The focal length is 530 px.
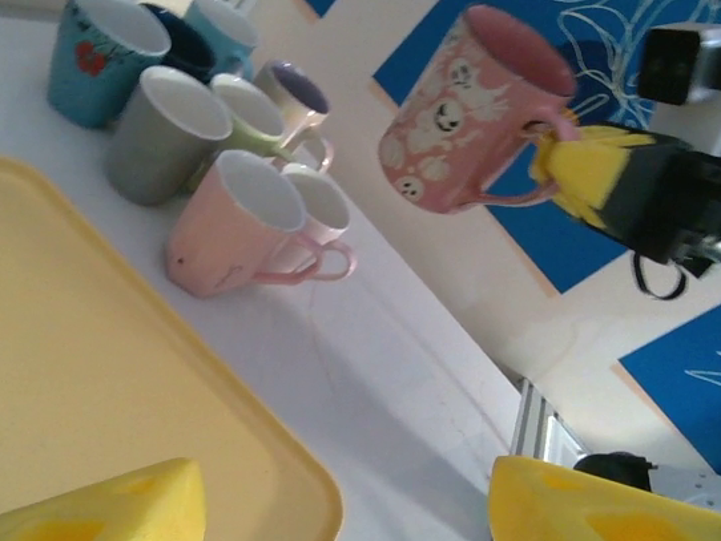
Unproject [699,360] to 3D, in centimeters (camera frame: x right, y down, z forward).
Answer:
(46.0, 12.4, 72.1)

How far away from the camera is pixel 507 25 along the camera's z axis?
0.34 metres

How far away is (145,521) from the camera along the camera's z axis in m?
0.07

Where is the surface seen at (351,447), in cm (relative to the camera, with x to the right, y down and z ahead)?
(-0.8, 15.9, 46.4)

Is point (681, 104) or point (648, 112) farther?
point (648, 112)

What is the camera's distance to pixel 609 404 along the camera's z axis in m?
0.78

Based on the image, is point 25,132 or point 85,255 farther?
point 25,132

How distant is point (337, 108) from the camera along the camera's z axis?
791 millimetres

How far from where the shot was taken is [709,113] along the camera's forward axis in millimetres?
324

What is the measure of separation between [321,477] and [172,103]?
330mm

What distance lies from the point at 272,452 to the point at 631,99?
1.944 ft

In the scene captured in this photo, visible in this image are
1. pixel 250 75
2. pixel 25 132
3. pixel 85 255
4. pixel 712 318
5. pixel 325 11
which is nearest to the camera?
pixel 85 255

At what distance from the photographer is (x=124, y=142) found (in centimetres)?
42.7

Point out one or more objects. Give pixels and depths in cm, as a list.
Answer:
- pink mug (479, 103): 32.1 cm
- yellow tray (45, 410): 30.3 cm

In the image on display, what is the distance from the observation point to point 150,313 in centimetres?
39.9

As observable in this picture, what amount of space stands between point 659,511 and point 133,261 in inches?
16.54

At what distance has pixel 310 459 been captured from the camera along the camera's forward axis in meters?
0.41

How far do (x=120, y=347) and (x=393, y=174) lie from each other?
23.0cm
